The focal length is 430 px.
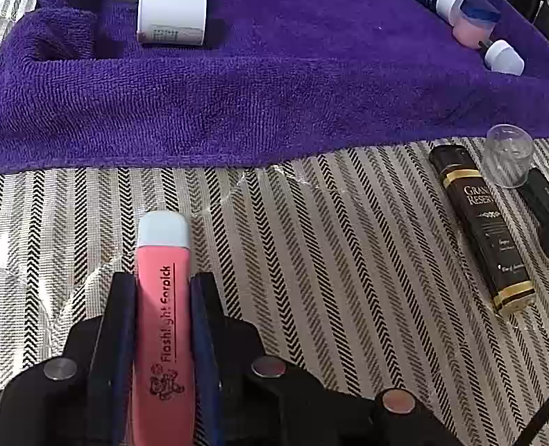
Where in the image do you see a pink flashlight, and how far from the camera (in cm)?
[162, 342], 11.0 cm

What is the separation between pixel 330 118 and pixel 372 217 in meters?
0.041

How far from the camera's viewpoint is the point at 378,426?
0.241 feet

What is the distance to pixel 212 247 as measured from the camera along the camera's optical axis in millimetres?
140

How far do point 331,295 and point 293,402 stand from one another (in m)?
0.068

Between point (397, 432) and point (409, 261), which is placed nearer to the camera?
point (397, 432)

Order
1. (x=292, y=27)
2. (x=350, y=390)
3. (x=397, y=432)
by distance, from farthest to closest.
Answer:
(x=292, y=27), (x=350, y=390), (x=397, y=432)

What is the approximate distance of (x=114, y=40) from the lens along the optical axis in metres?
0.184

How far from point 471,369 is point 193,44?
0.183m

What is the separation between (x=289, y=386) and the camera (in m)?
0.079

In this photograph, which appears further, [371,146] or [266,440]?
[371,146]

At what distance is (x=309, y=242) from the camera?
15.1 cm

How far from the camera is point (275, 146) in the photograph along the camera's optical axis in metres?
0.159

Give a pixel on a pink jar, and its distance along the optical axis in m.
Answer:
(473, 27), 0.253 m

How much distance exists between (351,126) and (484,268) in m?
0.080

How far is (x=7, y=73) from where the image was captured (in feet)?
0.380

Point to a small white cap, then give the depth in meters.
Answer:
[504, 58], 0.240 meters

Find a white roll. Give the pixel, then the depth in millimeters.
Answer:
(171, 16), 170 millimeters

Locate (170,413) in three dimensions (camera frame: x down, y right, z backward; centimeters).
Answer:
(5.0, -2.4, -10.2)

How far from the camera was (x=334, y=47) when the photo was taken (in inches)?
8.65

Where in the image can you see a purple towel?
(293,58)

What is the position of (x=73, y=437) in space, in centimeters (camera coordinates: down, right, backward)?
(4.0, -3.3, -6.4)
